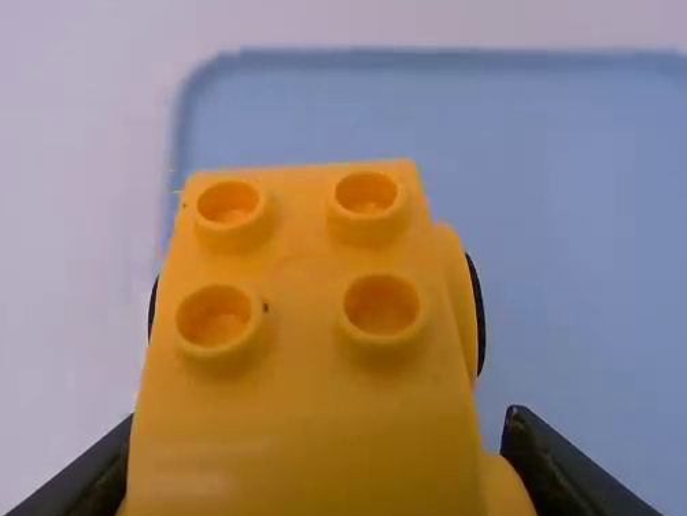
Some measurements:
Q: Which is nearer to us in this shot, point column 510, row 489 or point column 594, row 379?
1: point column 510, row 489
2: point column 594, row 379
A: 1
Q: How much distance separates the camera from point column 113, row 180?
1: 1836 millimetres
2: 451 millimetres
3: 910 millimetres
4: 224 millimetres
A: 4
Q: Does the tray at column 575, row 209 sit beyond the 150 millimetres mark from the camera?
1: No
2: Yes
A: 2
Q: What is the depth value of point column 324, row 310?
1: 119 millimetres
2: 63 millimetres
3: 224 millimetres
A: 2
